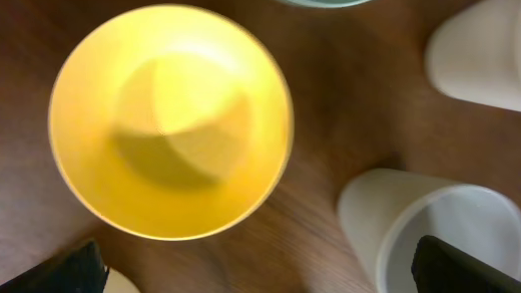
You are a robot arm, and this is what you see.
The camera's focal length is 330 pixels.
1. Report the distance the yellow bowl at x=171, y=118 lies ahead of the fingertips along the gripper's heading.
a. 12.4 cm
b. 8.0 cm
a
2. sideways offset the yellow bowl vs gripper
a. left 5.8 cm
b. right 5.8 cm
a
